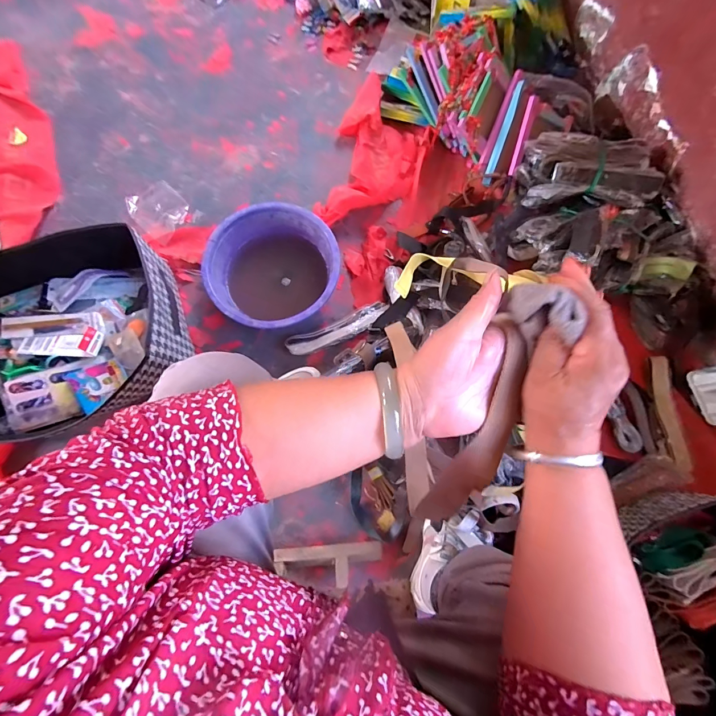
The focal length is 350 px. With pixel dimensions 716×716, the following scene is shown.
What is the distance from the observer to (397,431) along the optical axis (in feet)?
0.848

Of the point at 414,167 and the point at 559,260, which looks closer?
the point at 559,260

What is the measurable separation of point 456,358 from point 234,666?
226mm

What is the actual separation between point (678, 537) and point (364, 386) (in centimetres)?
78.1

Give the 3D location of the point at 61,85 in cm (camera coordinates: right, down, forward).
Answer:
(-84.7, -77.9, 100.1)

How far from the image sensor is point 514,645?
0.870 feet

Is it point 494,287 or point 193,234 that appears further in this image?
point 193,234

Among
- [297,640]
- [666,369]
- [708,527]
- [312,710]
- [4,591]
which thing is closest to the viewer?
[4,591]

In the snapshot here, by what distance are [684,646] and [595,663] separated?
66.6cm

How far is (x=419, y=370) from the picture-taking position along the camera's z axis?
258mm

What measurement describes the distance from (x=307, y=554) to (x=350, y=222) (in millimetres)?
786

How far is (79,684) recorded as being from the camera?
0.142 meters

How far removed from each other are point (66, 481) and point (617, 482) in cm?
93.9

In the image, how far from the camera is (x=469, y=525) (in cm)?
61.5

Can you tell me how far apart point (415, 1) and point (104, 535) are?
57.31 inches

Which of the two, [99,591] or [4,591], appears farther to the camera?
[99,591]

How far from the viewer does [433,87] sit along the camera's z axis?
35.52 inches

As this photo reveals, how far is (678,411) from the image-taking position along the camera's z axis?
808mm

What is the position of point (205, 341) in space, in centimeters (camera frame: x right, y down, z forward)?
(-37.9, -4.2, 87.0)

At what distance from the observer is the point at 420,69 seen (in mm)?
893

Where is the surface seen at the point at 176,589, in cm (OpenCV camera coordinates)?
(-11.8, 15.1, 22.9)

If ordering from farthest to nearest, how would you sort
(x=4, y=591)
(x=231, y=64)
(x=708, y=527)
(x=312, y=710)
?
(x=231, y=64) > (x=708, y=527) > (x=312, y=710) > (x=4, y=591)

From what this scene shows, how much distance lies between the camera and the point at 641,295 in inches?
33.18
